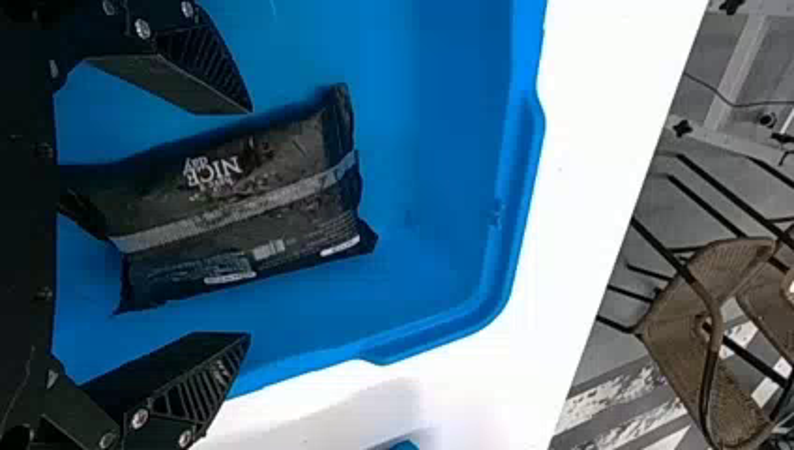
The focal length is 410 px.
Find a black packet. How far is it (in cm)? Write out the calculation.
Location: (229, 212)
Edge pixels: (94, 235), (359, 167)
Span in the image = √((359 - 94)² + (235 - 167)²) = 274 px
Physical span ≈ 12.5 cm
Depth = focal length · physical span / span in the image = 410 · 12.5 / 274 = 18.7 cm
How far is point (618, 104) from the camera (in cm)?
28.1
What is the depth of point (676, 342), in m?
1.371
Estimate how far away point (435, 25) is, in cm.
18.6
